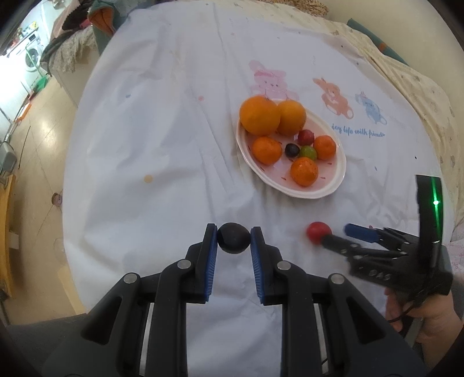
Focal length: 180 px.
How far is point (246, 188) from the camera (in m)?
0.24
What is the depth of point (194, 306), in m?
0.16
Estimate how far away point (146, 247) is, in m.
0.17
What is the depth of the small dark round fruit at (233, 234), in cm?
11.8
